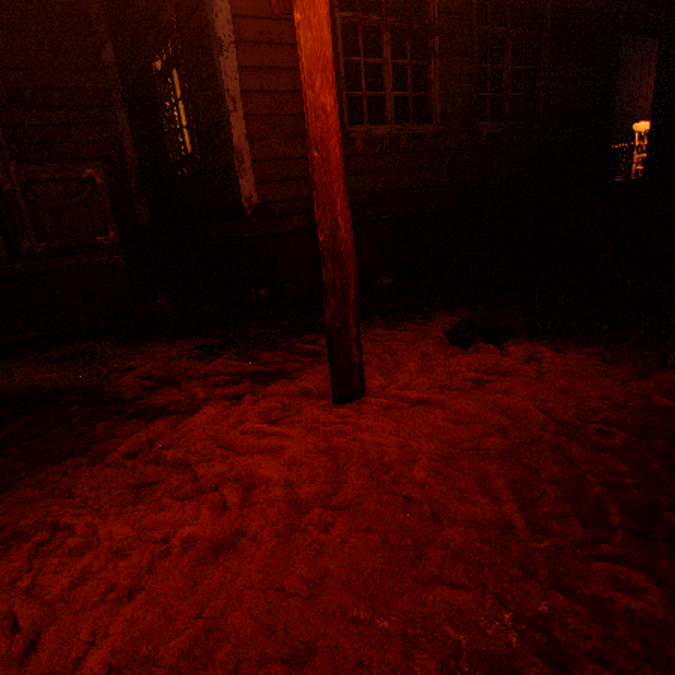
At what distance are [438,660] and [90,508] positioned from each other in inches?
62.3

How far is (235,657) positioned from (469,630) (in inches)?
25.4

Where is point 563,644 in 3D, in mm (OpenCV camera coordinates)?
(588, 803, 1179)

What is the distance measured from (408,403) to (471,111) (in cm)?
528

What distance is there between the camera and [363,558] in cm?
156

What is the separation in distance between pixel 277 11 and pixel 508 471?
2381 millimetres

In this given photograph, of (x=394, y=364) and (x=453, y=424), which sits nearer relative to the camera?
(x=453, y=424)

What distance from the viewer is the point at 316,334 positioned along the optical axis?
4.43m

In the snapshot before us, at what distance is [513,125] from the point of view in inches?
273

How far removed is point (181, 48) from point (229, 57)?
1.38m

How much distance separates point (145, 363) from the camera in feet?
13.6

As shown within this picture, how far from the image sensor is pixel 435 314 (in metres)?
4.74

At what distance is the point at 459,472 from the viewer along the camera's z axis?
1990 millimetres

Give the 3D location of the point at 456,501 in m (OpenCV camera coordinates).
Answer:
(0.46, 0.64, 1.81)

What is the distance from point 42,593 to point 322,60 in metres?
2.48

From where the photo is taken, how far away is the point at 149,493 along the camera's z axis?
2100 millimetres

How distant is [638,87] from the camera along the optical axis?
1472cm

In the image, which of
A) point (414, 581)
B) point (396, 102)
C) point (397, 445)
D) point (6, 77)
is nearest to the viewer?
point (414, 581)

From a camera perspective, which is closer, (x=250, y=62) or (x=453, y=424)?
(x=453, y=424)

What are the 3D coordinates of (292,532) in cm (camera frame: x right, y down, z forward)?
(-17, 73, 173)

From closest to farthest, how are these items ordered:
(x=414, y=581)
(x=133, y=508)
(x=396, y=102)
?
(x=414, y=581)
(x=133, y=508)
(x=396, y=102)

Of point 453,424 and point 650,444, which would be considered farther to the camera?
point 453,424

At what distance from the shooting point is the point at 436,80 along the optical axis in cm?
624
